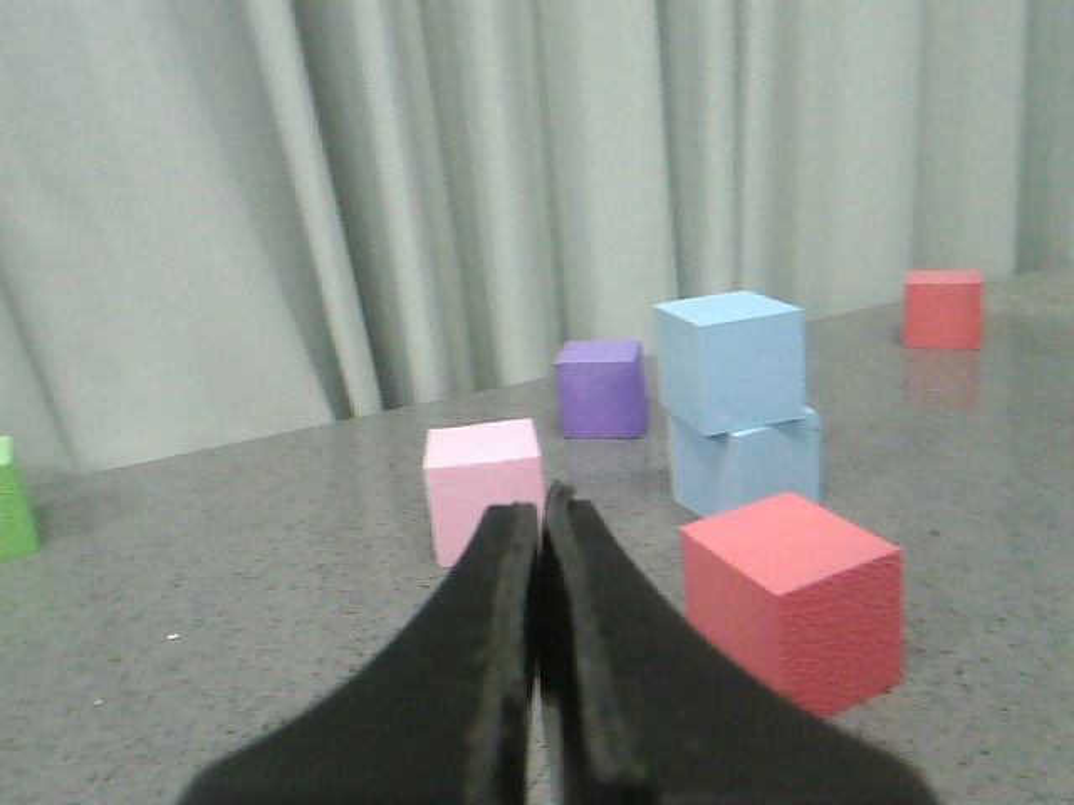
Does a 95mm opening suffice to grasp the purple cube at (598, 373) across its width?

yes

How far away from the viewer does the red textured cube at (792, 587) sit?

298mm

